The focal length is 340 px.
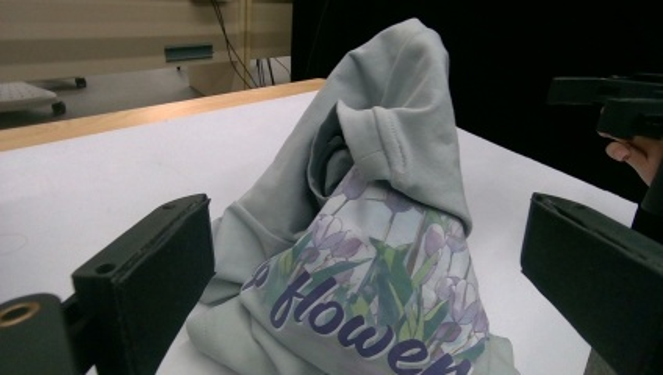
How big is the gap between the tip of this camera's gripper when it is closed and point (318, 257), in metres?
0.056

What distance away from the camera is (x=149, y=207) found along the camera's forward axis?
1.018 feet

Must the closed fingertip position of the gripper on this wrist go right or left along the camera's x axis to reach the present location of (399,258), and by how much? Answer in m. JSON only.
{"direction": "right", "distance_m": 0.021}

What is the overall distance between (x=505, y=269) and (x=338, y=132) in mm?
207

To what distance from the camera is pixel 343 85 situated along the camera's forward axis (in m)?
0.249

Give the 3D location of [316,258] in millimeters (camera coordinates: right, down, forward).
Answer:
(-7, 33, 160)

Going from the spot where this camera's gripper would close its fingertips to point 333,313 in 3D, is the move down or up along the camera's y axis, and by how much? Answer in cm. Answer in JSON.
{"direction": "down", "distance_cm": 5.0}

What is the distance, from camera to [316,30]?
1.450 meters

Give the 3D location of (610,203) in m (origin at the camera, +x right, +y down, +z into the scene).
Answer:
(0.362, 0.021, 0.437)

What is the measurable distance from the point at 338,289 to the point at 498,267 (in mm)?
221

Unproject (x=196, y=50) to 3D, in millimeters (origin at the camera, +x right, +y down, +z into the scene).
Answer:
(-583, -590, 1451)

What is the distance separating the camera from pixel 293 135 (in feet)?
0.843

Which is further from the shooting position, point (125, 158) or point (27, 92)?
point (27, 92)

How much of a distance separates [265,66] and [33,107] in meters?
1.110

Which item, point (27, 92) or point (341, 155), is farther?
point (27, 92)

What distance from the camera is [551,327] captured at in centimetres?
26.7

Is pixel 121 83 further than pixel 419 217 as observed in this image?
Yes

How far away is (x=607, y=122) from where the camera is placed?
0.229m

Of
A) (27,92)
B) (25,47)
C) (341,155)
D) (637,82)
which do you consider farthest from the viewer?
(27,92)

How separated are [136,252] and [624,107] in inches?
11.35

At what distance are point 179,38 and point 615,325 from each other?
1.613 metres

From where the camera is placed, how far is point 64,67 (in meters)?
1.186

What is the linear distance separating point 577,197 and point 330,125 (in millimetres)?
384

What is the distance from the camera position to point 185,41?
1.402 m

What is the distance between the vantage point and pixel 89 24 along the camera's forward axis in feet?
3.830

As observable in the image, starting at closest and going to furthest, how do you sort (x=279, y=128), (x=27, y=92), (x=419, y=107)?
(x=419, y=107) < (x=279, y=128) < (x=27, y=92)

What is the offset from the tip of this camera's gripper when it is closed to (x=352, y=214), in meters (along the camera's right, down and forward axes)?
(0.001, 0.006, 0.055)
